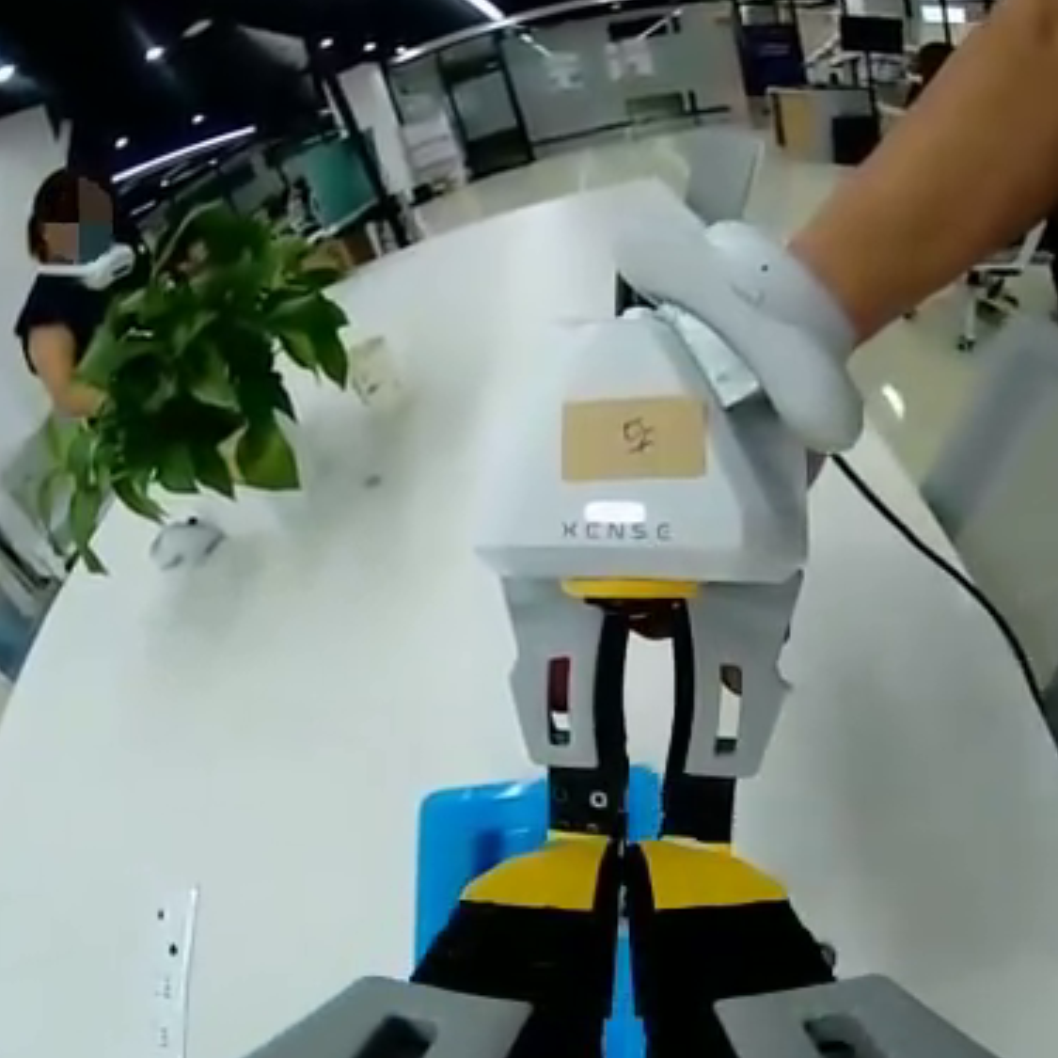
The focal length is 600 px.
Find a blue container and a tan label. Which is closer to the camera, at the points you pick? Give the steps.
Blue container: at (472, 825), depth ≈ 29.7 cm
Tan label: at (616, 441), depth ≈ 10.3 cm
Depths: 10.3 < 29.7
Closer: tan label
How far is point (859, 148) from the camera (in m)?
3.635
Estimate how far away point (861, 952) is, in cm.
22.7
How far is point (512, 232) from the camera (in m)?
1.219
